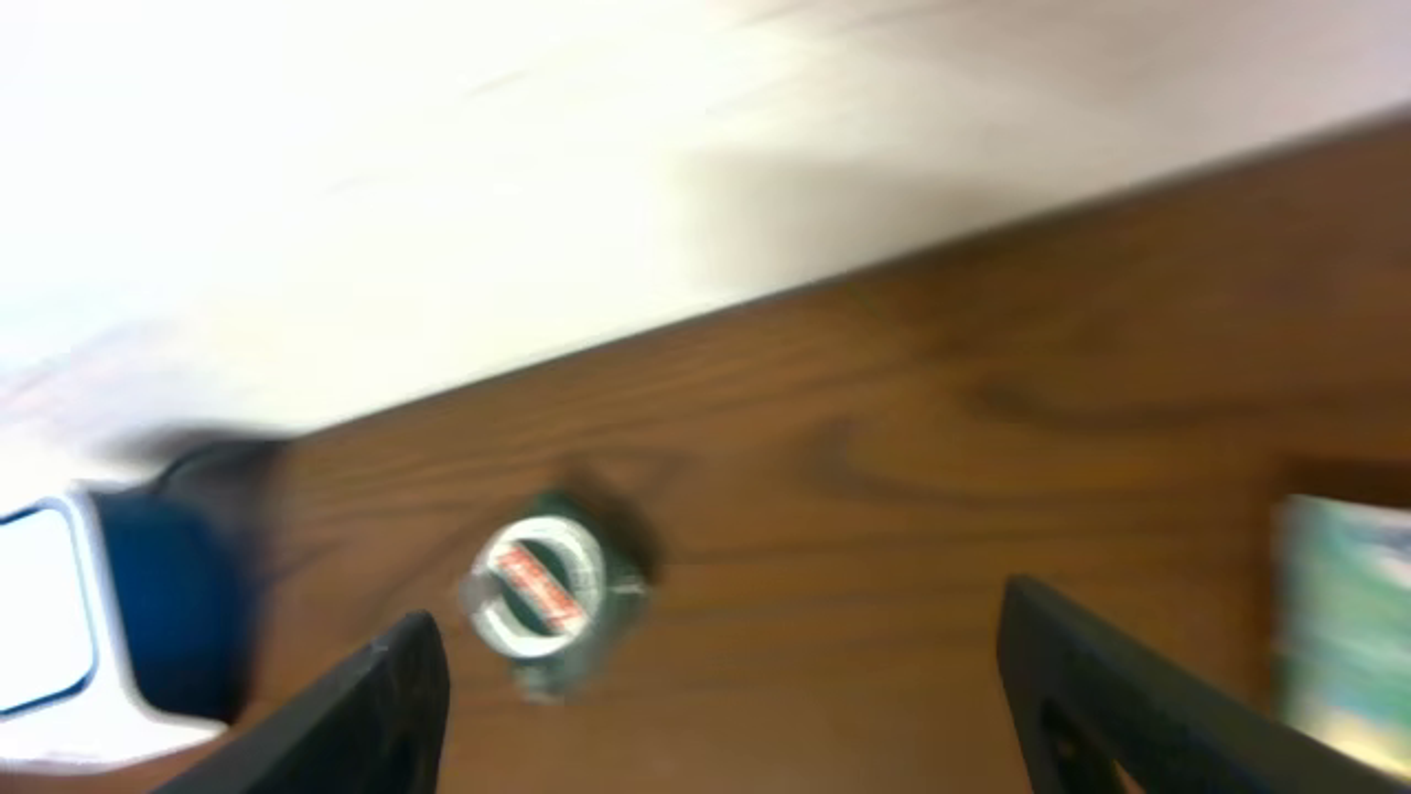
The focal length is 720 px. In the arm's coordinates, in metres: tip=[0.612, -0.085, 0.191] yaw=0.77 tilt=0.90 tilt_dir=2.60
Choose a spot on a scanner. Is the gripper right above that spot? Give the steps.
Scanner: at (69, 640)
Spot straight below the gripper: (861, 699)
Offset right in the picture ≈ -0.316 m
Offset up in the picture ≈ 0.020 m
Picture right, in the arm's axes = (cos(yaw), sin(yaw)) = (cos(0.77), sin(0.77)) = (0.718, 0.696)
Picture up, in the arm's axes = (-sin(yaw), cos(yaw)) = (-0.696, 0.718)
Move = offset right × picture right + offset up × picture up = -0.316 × (0.718, 0.696) + 0.020 × (-0.696, 0.718) = (-0.241, -0.206) m
New position = tip + move = (0.612, -0.085) + (-0.241, -0.206) = (0.371, -0.291) m
Distance to move = √((-0.241)² + (-0.206)²) = 0.317 m
Lined up (within 0.02 m)? 0.317 ≥ 0.02, so no
